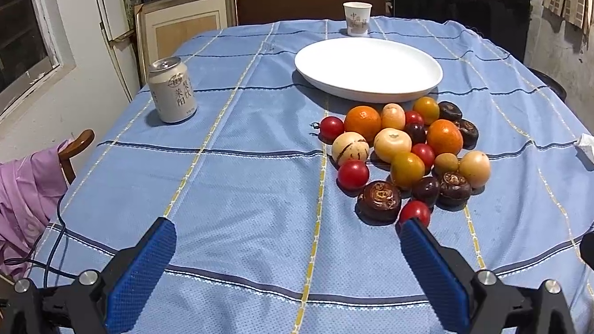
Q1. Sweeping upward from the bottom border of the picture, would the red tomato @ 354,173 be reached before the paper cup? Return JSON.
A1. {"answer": "yes"}

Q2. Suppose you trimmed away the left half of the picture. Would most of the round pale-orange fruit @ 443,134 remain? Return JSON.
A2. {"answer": "yes"}

